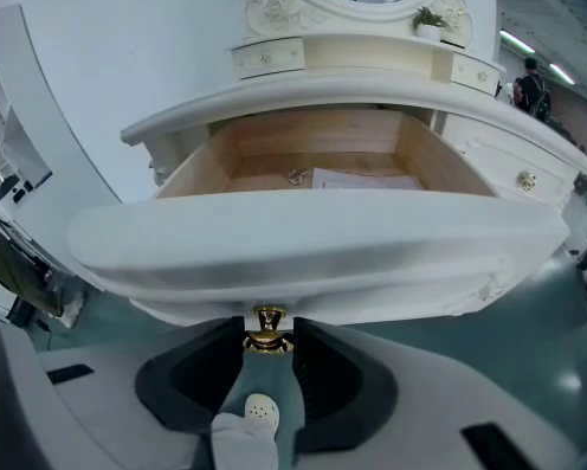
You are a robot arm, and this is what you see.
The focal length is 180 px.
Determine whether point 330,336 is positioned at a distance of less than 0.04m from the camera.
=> No
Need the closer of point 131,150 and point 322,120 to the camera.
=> Pretty sure it's point 322,120.
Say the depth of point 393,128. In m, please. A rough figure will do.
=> Looks like 0.27m.
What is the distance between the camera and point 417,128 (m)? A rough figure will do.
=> Maybe 0.22m.
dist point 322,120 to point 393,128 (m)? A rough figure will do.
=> Straight line: 0.13m.
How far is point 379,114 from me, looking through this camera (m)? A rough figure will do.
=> Depth: 0.25m.
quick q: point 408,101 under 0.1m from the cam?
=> No
